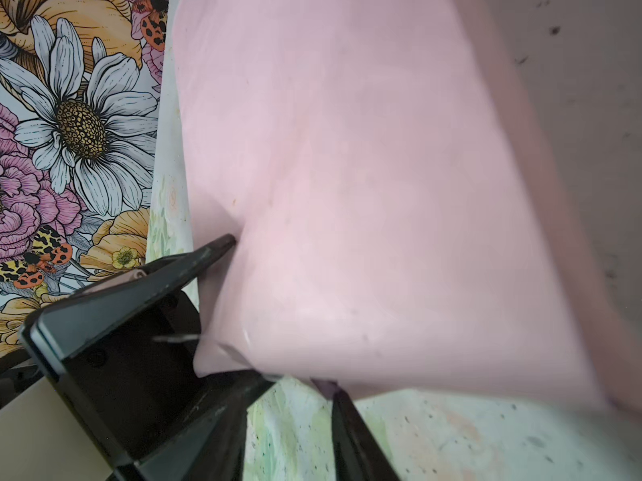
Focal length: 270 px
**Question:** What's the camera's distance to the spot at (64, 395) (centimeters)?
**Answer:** Roughly 10 centimeters.

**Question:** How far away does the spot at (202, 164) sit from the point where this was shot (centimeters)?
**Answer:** Approximately 13 centimeters.

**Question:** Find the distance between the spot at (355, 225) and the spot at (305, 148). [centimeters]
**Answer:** It comes to 2 centimeters.

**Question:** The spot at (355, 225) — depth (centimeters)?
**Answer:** The camera is 5 centimeters from the spot at (355, 225).

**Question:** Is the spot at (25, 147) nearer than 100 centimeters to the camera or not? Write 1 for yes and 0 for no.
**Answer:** 1

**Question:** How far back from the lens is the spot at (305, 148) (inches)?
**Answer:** 2 inches from the camera.

